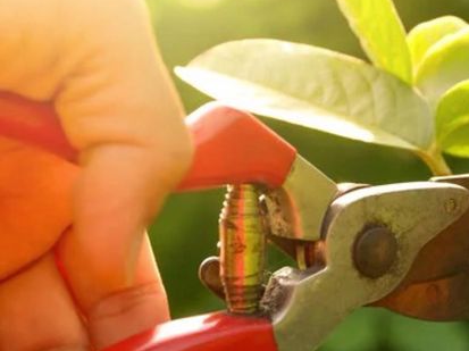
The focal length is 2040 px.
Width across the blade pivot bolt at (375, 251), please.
14 millimetres.
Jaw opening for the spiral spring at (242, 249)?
11 millimetres.
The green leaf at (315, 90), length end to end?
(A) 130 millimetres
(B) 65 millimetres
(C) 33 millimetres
B
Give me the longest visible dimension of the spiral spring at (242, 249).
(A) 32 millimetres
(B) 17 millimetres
A
